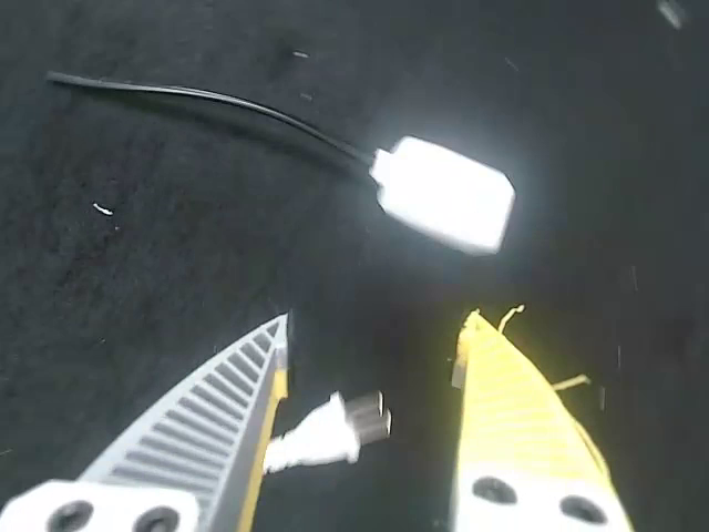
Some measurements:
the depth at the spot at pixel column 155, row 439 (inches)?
approximately 3.4 in
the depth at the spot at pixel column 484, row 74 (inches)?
approximately 8.9 in
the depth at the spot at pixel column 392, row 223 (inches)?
approximately 8.3 in
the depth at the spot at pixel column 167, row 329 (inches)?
approximately 7.5 in
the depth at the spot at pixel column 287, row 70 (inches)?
approximately 8.2 in
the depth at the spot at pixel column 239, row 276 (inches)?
approximately 7.8 in
